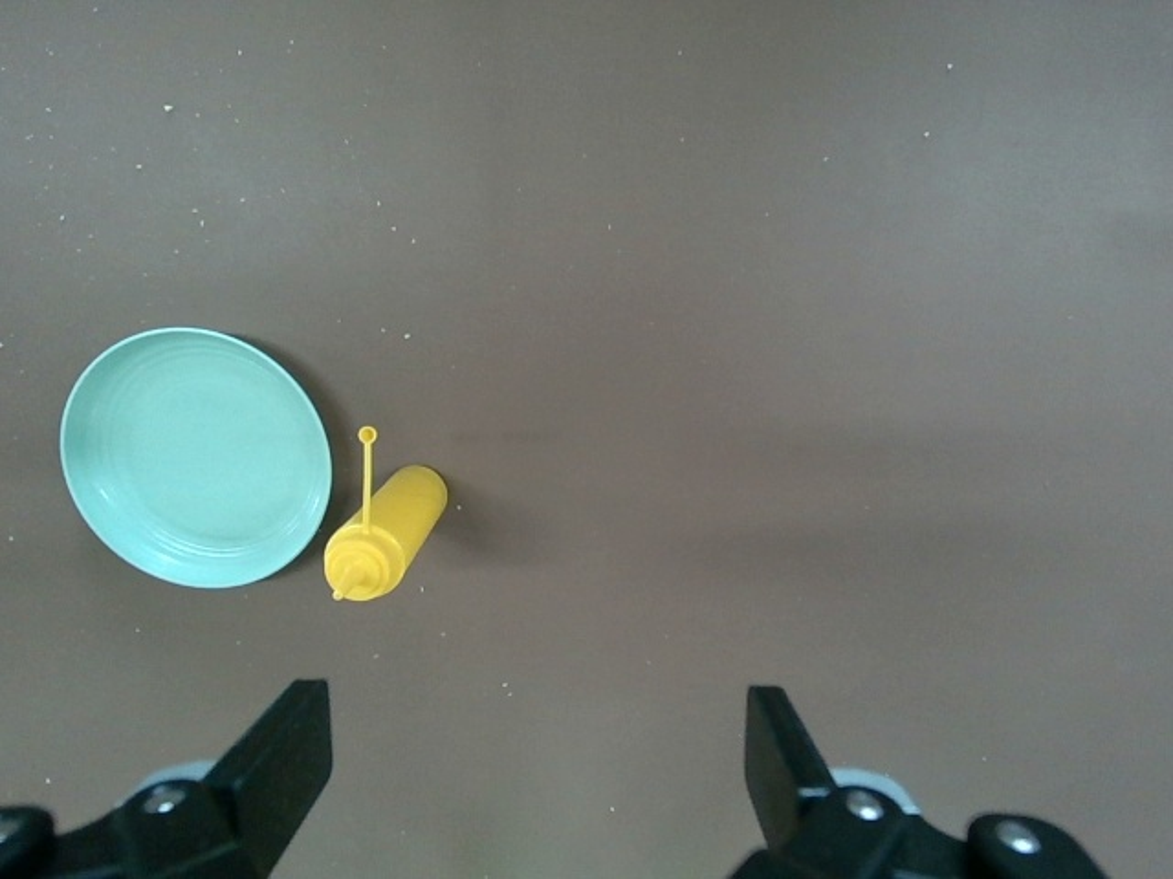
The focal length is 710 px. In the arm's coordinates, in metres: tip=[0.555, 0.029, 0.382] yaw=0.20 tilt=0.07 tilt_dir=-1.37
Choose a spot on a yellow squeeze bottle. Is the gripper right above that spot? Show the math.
Yellow squeeze bottle: at (372, 550)
Where the gripper would land: (571, 426)
Offset right in the picture ≈ -0.112 m
Offset up in the picture ≈ -0.046 m
Picture right, in the arm's axes = (cos(yaw), sin(yaw)) = (cos(0.20), sin(0.20)) = (0.980, 0.199)
Picture up, in the arm's axes = (-sin(yaw), cos(yaw)) = (-0.199, 0.980)
Move = offset right * picture right + offset up * picture up = -0.112 * (0.980, 0.199) + (-0.046) * (-0.199, 0.980) = (-0.101, -0.067) m
Target = tip + move = (0.555, 0.029) + (-0.101, -0.067) = (0.454, -0.038) m
Distance to move = sqrt((-0.101)^2 + (-0.067)^2) = 0.121 m
Lined up (within 0.02 m)? 0.121 >= 0.02, so no
